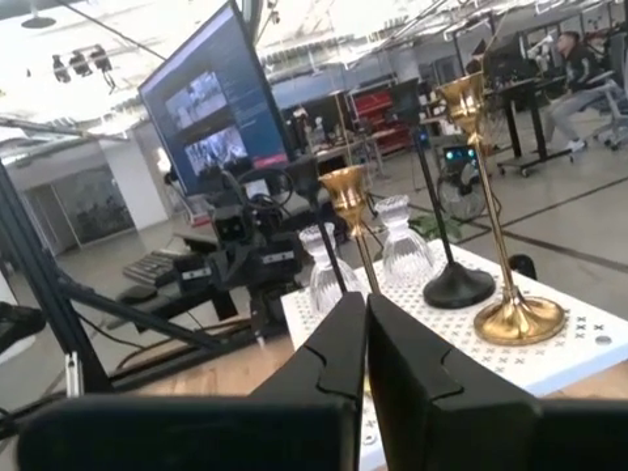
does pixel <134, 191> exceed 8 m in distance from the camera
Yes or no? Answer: no
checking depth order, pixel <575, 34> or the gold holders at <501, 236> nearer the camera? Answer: gold holders at <501, 236>
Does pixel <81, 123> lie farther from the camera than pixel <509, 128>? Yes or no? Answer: no
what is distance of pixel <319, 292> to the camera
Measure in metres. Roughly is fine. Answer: 0.5
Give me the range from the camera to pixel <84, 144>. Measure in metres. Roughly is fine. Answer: 4.2
